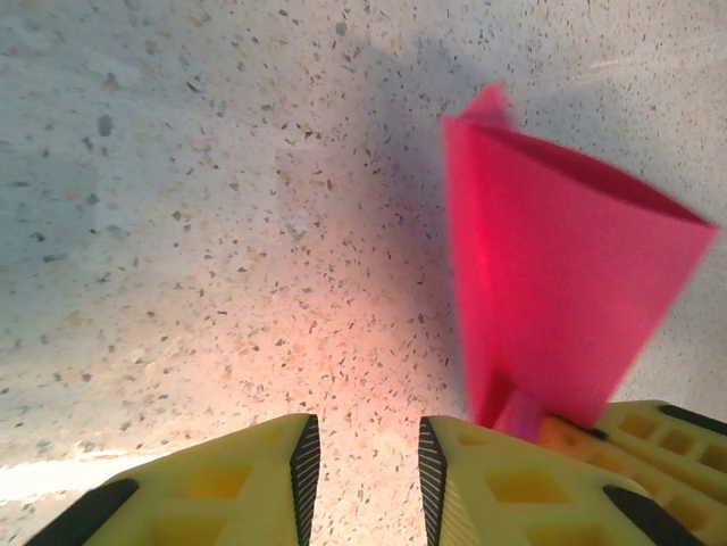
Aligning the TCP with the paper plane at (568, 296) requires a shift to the right.
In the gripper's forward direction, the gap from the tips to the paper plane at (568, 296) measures 41 millimetres.
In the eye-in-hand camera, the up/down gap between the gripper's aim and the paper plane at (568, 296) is 11 millimetres up.
